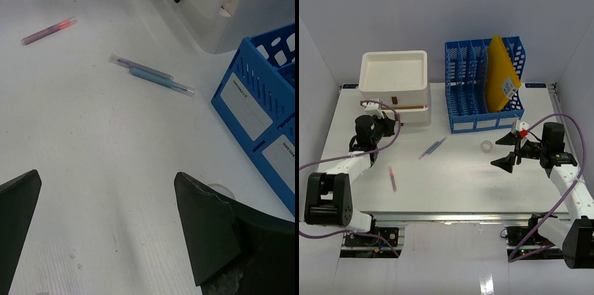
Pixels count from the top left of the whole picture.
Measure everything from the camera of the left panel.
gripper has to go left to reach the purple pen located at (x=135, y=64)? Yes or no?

no

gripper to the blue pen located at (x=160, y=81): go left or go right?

right

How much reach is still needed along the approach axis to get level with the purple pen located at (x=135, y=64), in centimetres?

approximately 30.6 cm

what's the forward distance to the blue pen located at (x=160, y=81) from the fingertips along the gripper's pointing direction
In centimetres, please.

approximately 27.0 cm

